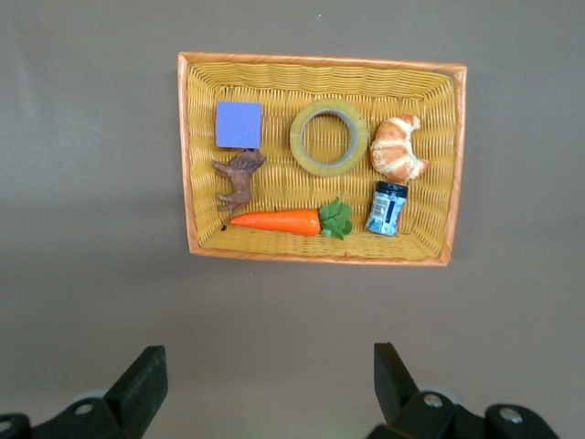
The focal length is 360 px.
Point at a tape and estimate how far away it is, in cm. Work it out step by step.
Location: (297, 137)
Endpoints: (329, 98), (329, 176)
Size in the image = 176 - 98 = 78 px
True size ≈ 11.0 cm
Distance from the camera = focal length × true size / size in the image = 360 × 11.0 / 78 = 50.8 cm
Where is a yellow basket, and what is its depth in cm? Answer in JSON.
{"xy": [320, 59], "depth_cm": 46.6}
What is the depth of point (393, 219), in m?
0.53
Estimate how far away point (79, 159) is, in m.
0.56
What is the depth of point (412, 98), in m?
0.53
